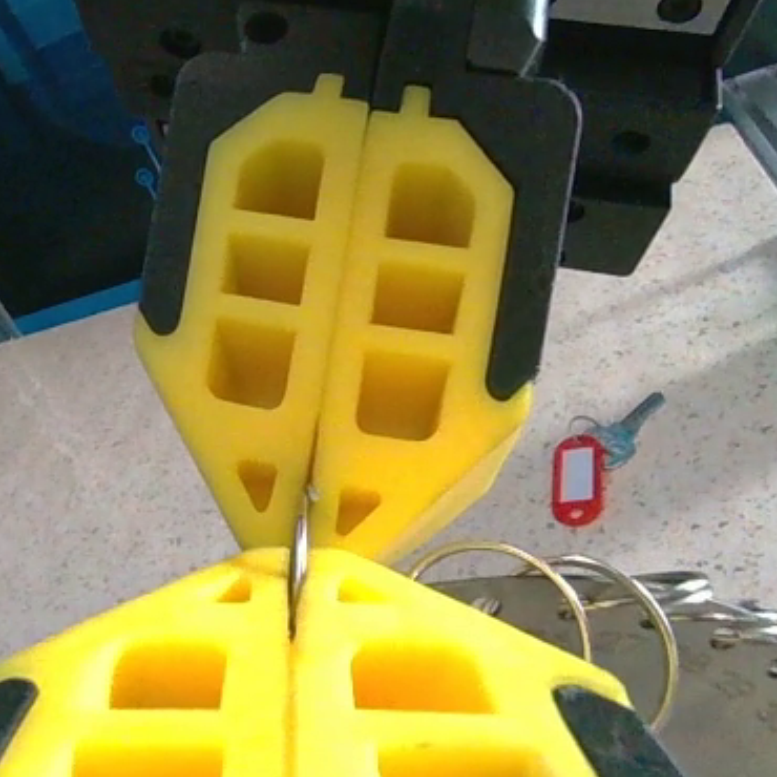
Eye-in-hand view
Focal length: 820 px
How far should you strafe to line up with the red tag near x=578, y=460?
Right 5.2 in.
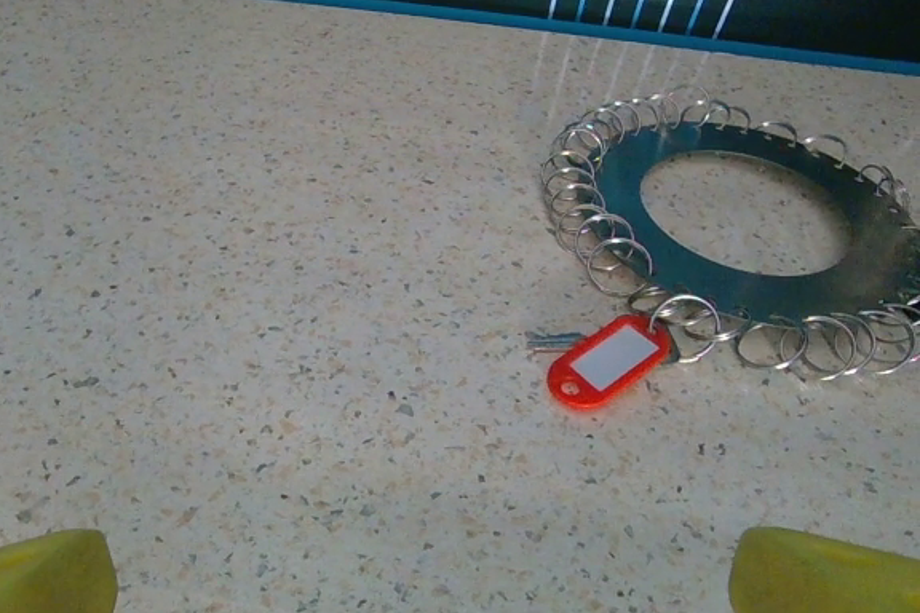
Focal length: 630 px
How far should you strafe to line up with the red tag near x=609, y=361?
Right 2.6 in.
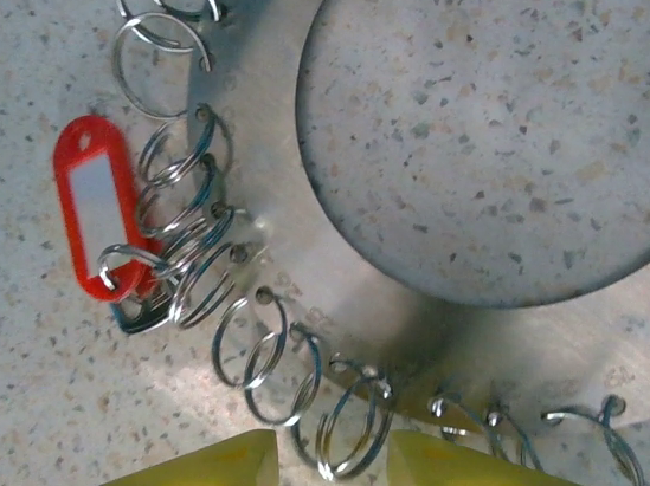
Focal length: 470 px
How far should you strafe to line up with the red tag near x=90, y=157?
Left 2.4 in.
